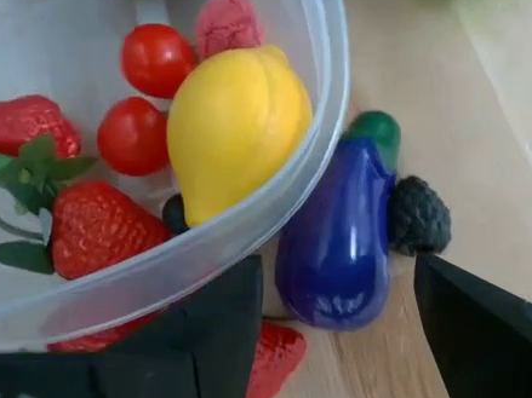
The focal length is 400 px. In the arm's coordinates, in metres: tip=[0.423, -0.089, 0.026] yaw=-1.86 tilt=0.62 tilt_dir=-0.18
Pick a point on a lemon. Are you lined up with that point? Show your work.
Lemon: pixel (235, 122)
Where the gripper would land if lowered straight down: (344, 272)
Gap right in the picture ≈ -0.029 m
Gap up in the picture ≈ 0.037 m
Picture right, in the arm's axes = (cos(yaw), sin(yaw)) = (cos(-1.86), sin(-1.86)) = (-0.285, -0.958)
Picture up, in the arm's axes = (-sin(yaw), cos(yaw)) = (0.958, -0.285)
Move = gap right × picture right + gap up × picture up = -0.029 × (-0.285, -0.958) + 0.037 × (0.958, -0.285) = (0.044, 0.017) m
Target = tip + move = (0.423, -0.089) + (0.044, 0.017) = (0.467, -0.072) m
Distance to move = √(0.044² + 0.017²) = 0.047 m
Lined up (within 0.02 m)? 0.047 ≥ 0.02, so no
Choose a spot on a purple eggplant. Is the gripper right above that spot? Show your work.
Purple eggplant: pixel (335, 246)
Where the gripper would land if lowered straight down: (344, 272)
Gap right in the picture ≈ -0.002 m
Gap up in the picture ≈ 0.008 m
Picture right, in the arm's axes = (cos(yaw), sin(yaw)) = (cos(-1.86), sin(-1.86)) = (-0.285, -0.958)
Picture up, in the arm's axes = (-sin(yaw), cos(yaw)) = (0.958, -0.285)
Move = gap right × picture right + gap up × picture up = -0.002 × (-0.285, -0.958) + 0.008 × (0.958, -0.285) = (0.008, 0.000) m
Target = tip + move = (0.423, -0.089) + (0.008, 0.000) = (0.431, -0.089) m
Distance to move = √(0.008² + 0.000²) = 0.008 m
Lined up (within 0.02 m)? 0.008 < 0.02, so yes
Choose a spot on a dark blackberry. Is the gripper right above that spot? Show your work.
Dark blackberry: pixel (418, 214)
Where the gripper would land if lowered straight down: (344, 272)
Gap right in the picture ≈ 0.023 m
Gap up in the picture ≈ 0.018 m
Picture right, in the arm's axes = (cos(yaw), sin(yaw)) = (cos(-1.86), sin(-1.86)) = (-0.285, -0.958)
Picture up, in the arm's axes = (-sin(yaw), cos(yaw)) = (0.958, -0.285)
Move = gap right × picture right + gap up × picture up = 0.023 × (-0.285, -0.958) + 0.018 × (0.958, -0.285) = (0.011, -0.027) m
Target = tip + move = (0.423, -0.089) + (0.011, -0.027) = (0.434, -0.116) m
Distance to move = √(0.011² + (-0.027)²) = 0.029 m
Lined up (within 0.02 m)? 0.029 ≥ 0.02, so no
